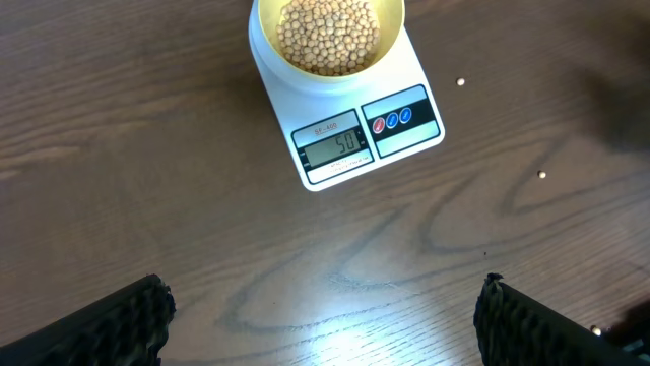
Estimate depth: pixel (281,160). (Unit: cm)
~33.4 cm.

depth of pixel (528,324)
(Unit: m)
~0.077 m.

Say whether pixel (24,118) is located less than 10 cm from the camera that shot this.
No.

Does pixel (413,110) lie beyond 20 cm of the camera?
Yes.

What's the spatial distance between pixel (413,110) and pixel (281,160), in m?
~0.140 m.

